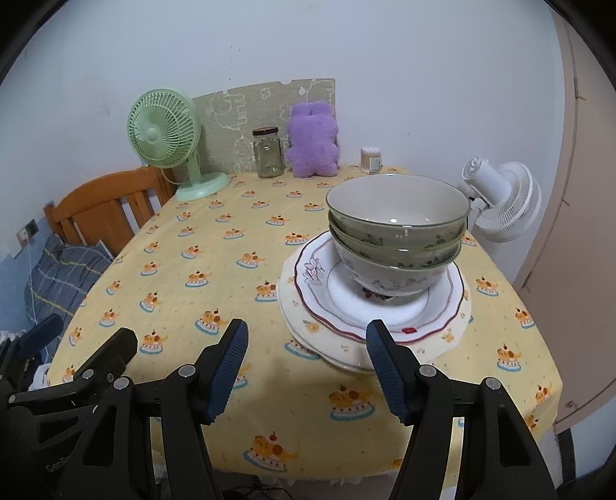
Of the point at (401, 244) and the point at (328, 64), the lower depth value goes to the point at (401, 244).
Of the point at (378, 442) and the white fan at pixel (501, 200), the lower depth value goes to the point at (378, 442).
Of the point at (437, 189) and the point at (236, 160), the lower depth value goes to the point at (437, 189).
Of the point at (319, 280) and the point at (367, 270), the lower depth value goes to the point at (367, 270).
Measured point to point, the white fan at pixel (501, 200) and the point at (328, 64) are 63.8 cm apart.
